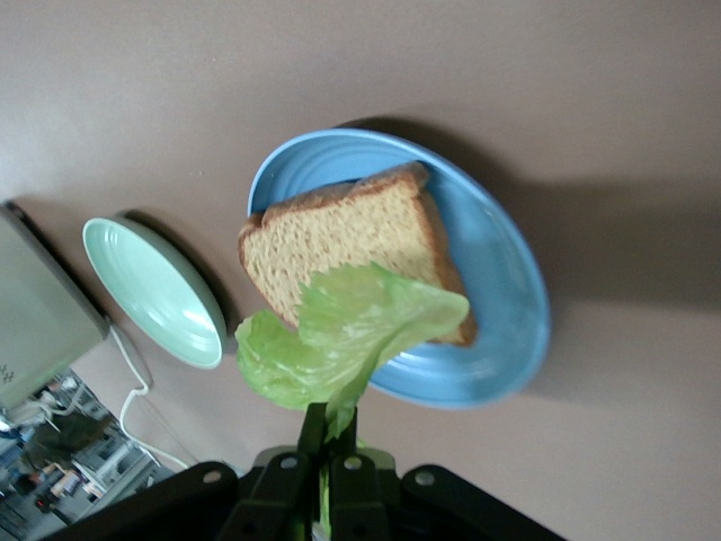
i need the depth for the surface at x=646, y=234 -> ~20.2 cm
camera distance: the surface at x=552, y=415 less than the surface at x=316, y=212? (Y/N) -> N
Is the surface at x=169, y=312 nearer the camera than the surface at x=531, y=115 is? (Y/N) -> N
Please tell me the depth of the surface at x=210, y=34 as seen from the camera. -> ~26.6 cm
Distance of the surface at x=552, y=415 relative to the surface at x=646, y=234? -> ~15.6 cm
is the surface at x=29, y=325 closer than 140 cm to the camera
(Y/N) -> Y
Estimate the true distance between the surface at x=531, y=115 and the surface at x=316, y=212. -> ~12.3 cm
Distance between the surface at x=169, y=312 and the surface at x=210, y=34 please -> ~35.9 cm
